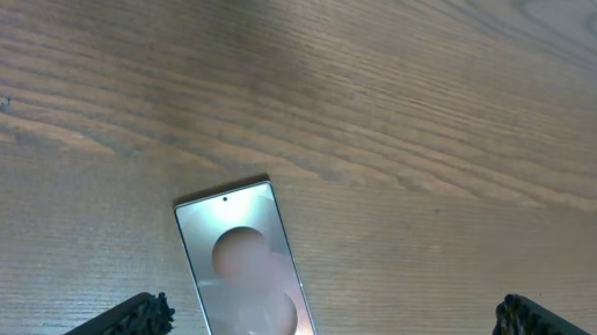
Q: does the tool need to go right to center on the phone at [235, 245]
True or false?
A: false
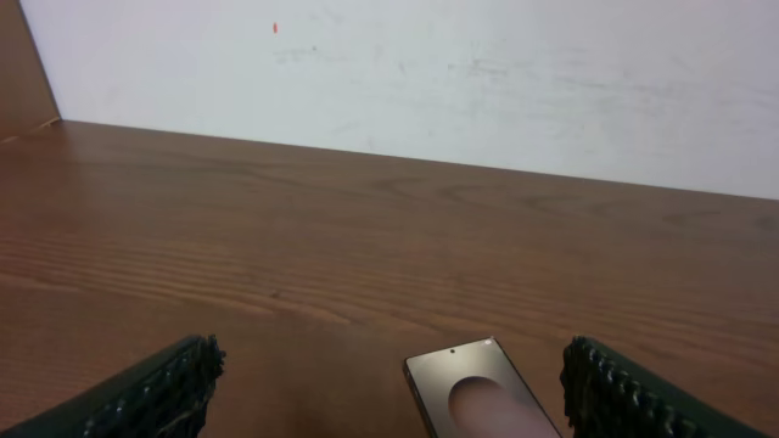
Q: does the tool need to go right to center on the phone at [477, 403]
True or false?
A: true
